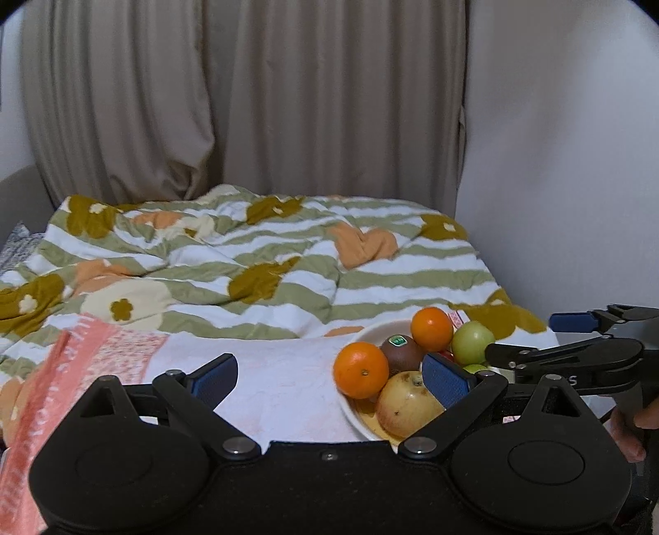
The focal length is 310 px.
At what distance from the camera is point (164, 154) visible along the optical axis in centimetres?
110.5

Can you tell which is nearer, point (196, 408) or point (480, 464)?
point (480, 464)

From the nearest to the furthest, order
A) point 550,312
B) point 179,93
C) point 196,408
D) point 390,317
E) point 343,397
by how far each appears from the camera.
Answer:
point 196,408 < point 343,397 < point 390,317 < point 550,312 < point 179,93

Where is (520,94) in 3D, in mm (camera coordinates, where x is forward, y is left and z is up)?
(728, -642, 648)

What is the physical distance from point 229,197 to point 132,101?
0.650m

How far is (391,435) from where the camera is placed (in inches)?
11.61

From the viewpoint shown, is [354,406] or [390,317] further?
[390,317]

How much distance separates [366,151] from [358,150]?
36 millimetres

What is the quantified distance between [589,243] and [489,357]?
0.686m

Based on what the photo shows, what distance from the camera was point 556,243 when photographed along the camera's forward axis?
719mm

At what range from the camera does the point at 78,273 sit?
736 mm

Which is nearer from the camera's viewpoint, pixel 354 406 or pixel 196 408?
pixel 196 408

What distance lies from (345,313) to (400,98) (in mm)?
1032

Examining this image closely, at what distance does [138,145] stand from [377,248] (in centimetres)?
110.3

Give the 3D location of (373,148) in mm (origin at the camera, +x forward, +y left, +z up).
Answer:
(1293, -200, 633)

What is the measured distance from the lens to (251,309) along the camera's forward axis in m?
0.694

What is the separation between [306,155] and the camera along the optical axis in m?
1.304

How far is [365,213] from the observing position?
3.868 ft

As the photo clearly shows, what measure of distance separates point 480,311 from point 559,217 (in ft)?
1.411

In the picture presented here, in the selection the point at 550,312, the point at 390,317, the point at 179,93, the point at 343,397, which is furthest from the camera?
the point at 179,93

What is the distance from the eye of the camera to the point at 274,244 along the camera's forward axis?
0.944m

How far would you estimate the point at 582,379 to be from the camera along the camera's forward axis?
131 millimetres

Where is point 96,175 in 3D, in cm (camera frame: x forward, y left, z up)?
(110.2, 113.0, 54.7)
